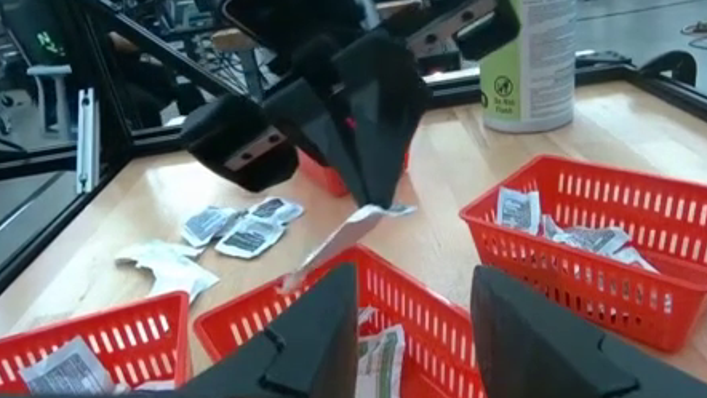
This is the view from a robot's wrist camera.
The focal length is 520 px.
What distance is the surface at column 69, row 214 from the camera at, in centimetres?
58.7 centimetres.
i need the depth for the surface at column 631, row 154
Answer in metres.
0.506 metres.
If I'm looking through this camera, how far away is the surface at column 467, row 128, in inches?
25.4 inches.
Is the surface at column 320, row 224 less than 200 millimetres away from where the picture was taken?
No.
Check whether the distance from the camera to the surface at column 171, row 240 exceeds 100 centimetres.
No.
